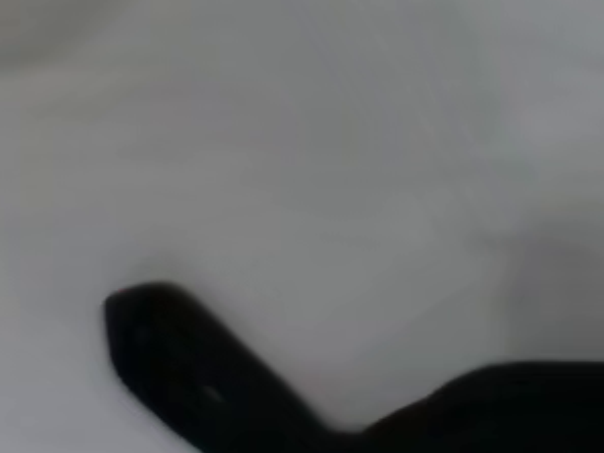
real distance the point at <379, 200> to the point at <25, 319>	0.065 m.
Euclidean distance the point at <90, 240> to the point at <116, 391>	0.027 m.
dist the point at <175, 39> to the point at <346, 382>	0.068 m.
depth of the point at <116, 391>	0.214 m.
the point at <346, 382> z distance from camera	0.215 m.
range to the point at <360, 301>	0.217 m.
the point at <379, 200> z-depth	0.219 m.
